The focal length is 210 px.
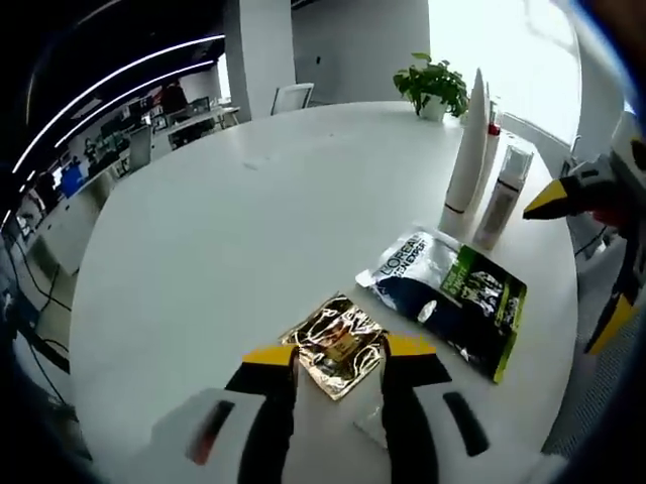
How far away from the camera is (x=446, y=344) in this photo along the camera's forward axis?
13.2cm

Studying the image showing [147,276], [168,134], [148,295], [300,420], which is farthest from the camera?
[168,134]

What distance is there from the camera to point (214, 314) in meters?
0.162

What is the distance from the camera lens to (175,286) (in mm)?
183

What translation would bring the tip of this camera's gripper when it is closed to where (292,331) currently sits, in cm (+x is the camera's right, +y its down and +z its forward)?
(-2.4, 1.9, 2.7)

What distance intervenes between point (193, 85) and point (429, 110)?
558.8cm

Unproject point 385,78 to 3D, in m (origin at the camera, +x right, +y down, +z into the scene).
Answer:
(0.723, -2.039, 2.018)

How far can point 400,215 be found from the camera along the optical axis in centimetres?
25.0

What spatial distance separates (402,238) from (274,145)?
409 mm

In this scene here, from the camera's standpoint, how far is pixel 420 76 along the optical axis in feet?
2.168

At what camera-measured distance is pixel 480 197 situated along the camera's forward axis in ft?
0.730

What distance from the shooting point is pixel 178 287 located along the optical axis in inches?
7.17

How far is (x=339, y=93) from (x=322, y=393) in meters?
3.350

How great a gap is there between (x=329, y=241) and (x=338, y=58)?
3.258 m

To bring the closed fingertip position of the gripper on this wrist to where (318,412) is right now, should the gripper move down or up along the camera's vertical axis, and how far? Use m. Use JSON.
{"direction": "down", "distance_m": 0.062}

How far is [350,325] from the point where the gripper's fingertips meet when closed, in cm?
3.8

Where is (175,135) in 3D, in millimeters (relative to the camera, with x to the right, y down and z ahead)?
(-2251, -1559, 2262)

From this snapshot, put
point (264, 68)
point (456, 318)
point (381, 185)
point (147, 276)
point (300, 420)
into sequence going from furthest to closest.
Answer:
point (264, 68) → point (381, 185) → point (147, 276) → point (456, 318) → point (300, 420)

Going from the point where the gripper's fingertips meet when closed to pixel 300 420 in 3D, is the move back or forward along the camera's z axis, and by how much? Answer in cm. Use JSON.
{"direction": "back", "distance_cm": 2.3}

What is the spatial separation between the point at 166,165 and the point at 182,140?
2.823 metres

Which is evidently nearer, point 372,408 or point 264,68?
point 372,408

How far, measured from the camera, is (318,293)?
0.177 metres

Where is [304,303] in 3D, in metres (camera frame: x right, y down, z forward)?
(-0.019, 0.051, 0.171)

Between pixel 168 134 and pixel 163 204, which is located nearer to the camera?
pixel 163 204

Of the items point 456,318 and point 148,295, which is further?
point 148,295

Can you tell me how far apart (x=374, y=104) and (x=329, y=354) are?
52.42 inches

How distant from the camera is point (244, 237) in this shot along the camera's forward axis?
0.235 m
